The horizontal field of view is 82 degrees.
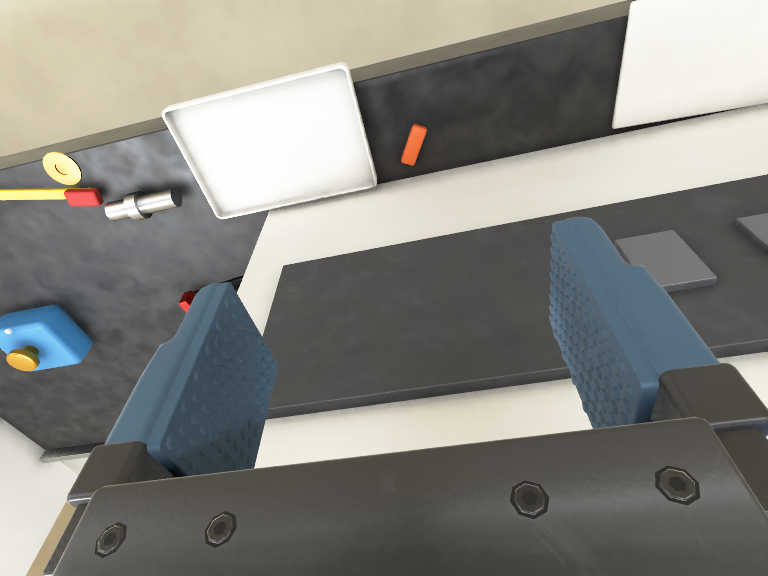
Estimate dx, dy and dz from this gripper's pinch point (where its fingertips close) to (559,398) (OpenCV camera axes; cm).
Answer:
(13.5, 8.3, 21.9)

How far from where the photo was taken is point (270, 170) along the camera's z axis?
27.05 inches

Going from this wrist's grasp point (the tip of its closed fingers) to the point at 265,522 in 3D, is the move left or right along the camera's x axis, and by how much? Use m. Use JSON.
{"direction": "left", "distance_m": 0.021}

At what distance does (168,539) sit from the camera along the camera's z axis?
0.210ft

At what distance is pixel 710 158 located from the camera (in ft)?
1.810

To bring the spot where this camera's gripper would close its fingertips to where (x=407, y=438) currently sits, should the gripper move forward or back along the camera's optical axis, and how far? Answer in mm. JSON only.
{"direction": "forward", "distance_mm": 222}

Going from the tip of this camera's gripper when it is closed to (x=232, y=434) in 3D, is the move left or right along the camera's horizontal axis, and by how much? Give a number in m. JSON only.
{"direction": "left", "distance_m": 0.042}

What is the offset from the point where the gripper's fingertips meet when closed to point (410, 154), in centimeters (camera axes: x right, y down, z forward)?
(3.6, -20.4, 53.0)

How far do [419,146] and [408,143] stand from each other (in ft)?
0.056

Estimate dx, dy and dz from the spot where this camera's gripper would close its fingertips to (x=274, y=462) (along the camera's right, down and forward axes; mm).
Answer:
(-94, 140, 233)

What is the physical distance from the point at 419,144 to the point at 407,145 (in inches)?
0.70

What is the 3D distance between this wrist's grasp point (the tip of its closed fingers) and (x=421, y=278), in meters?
0.350

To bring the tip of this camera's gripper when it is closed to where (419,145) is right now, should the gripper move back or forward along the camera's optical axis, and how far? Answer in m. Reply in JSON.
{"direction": "forward", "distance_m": 0.522}

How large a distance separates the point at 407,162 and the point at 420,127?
55mm

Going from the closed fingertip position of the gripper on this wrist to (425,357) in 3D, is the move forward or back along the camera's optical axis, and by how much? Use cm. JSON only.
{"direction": "forward", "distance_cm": 26.3}

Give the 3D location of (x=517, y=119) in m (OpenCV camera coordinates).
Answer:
(0.193, -0.244, 0.640)

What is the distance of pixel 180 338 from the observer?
0.109 metres

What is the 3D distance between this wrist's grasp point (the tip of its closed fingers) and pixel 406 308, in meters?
0.318

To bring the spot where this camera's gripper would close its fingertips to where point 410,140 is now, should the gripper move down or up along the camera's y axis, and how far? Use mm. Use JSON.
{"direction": "up", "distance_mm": 221}

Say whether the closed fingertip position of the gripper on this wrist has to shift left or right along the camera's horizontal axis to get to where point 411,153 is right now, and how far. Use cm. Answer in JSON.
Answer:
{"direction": "right", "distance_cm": 3.7}
